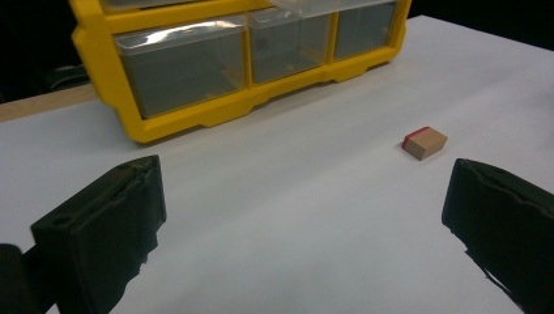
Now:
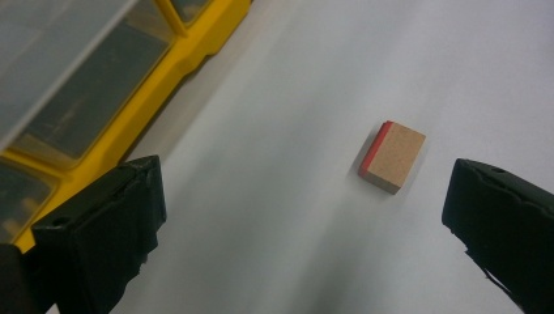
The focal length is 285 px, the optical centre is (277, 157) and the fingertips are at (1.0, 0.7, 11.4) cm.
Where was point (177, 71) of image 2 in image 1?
[318, 76]
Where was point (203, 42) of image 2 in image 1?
[337, 70]
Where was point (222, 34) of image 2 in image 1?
[346, 75]
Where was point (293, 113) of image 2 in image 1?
[372, 115]
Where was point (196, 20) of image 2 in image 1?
[340, 60]
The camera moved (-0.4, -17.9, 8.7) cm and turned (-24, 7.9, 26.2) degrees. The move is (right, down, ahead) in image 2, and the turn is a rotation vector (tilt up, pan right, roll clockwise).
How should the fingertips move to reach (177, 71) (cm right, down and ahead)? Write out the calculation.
Same point in image 1: (318, 76)
Lens distortion: small
Corrected for the turn = (318, 76) rotated by (24, -7.9, -26.2) degrees = (203, -80)
Disparity in y = -80 - 71 = -151 px
Pixels from centre = -80 - 157 = -237 px
Depth = (focal length × move down - pixels from centre × move ahead) / disparity = (285 × (-17.9) - (-237) × 8.7) / (-151) = (-5101.5 - (-2061.9)) / (-151) = -3039.6 / (-151) = 20.1 cm
Right of the camera = (x - centre x) × depth / focal length = (177 - 277) × 20.1 / 285 = -7.1 cm
Down from the camera = (y - centre y) × depth / focal length = (71 - 157) × 20.1 / 285 = -6.1 cm
Offset = (right, down, depth) - fingertips = (-7.1, -6.1, 20.1) - (1.0, 0.7, 11.4) = (-8.1, -6.8, 8.7) cm
Would the fingertips close on that exact spot? no
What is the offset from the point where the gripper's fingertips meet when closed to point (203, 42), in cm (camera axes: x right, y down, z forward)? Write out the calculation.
Same point in image 1: (337, 70)
Lens distortion: small
Corrected for the turn = (337, 70) rotated by (24, -7.9, -26.2) degrees = (220, -99)
Disparity in y = -99 - 42 = -141 px
Pixels from centre = -99 - 157 = -256 px
Depth = (focal length × move down - pixels from centre × move ahead) / disparity = (285 × (-17.9) - (-256) × 8.7) / (-141) = (-5101.5 - (-2227.2)) / (-141) = -2874.3 / (-141) = 20.4 cm
Right of the camera = (x - centre x) × depth / focal length = (203 - 277) × 20.4 / 285 = -5.3 cm
Down from the camera = (y - centre y) × depth / focal length = (42 - 157) × 20.4 / 285 = -8.2 cm
Offset = (right, down, depth) - fingertips = (-5.3, -8.2, 20.4) - (1.0, 0.7, 11.4) = (-6.3, -8.9, 9.0) cm
Would the fingertips close on that exact spot? no
